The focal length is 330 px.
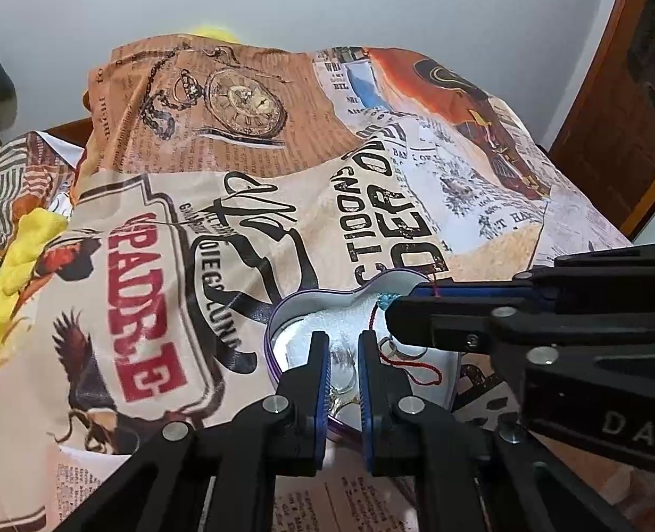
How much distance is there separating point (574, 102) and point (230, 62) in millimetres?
2106

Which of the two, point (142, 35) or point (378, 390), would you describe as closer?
point (378, 390)

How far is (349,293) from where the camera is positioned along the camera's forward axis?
179 millimetres

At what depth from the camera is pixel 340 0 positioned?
3.131 ft

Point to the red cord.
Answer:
(412, 369)

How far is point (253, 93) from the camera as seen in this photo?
0.428 m

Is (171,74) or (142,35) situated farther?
(142,35)

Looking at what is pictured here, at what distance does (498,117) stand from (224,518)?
2.192 feet

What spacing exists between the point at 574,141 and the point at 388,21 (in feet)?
4.634

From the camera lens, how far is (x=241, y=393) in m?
0.164

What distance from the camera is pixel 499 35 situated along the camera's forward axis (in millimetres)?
1152

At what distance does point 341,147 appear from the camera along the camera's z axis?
0.419m

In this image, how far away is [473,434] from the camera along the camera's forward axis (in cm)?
6.7

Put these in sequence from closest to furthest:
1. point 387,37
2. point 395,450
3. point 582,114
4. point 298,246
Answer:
1. point 395,450
2. point 298,246
3. point 387,37
4. point 582,114

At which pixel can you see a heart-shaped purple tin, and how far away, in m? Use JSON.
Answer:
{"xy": [292, 302], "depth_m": 0.166}

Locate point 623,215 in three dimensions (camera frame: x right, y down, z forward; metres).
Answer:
(1.651, -0.277, 1.245)

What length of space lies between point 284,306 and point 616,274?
0.483ft

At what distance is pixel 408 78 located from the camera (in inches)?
22.04

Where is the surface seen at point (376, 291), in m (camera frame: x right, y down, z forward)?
(0.028, 0.014, 0.183)
